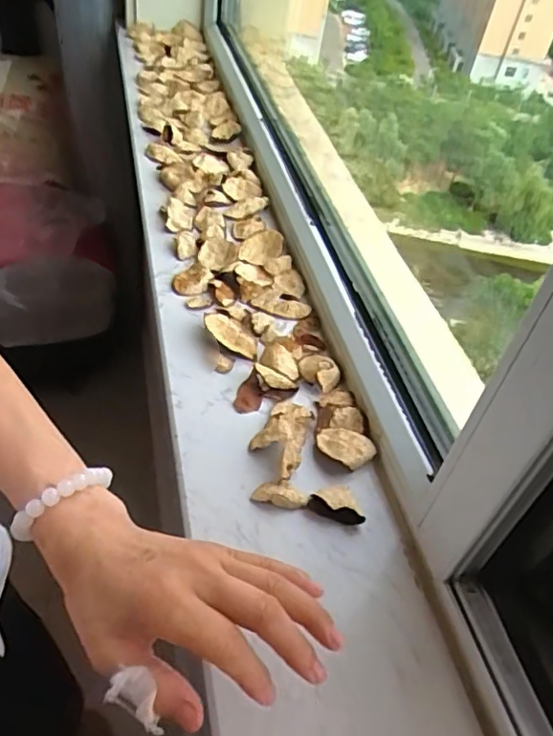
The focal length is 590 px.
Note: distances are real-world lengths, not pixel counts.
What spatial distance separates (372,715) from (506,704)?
8.0cm

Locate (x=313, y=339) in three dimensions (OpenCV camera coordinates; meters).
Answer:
(0.035, -0.027, 0.556)

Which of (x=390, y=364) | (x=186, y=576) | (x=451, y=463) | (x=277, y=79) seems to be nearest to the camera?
(x=186, y=576)

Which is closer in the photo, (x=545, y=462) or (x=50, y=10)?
(x=545, y=462)

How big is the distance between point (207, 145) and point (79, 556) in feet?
2.13

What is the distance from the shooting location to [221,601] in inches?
11.56

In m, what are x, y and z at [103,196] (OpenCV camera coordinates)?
(-0.401, -0.398, 1.367)

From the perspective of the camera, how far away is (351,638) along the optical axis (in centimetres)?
37.3

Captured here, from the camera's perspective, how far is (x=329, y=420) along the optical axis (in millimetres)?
482

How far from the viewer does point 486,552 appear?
37.5cm

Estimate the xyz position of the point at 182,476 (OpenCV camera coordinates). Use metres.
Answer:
(-0.071, 0.081, 0.441)

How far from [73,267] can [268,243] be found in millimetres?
823

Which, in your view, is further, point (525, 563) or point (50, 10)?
point (50, 10)

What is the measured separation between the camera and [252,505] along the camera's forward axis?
429 mm

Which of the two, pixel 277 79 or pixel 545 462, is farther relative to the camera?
pixel 277 79

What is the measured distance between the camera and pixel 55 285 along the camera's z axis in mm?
1334

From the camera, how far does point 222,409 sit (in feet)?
1.61

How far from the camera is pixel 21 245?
1.37 metres

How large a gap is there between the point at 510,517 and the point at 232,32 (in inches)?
39.85

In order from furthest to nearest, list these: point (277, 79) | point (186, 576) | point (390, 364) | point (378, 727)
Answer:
point (277, 79) → point (390, 364) → point (378, 727) → point (186, 576)

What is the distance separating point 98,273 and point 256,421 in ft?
3.23

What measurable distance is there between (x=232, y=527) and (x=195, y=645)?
135 mm

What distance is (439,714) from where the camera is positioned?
1.146 ft
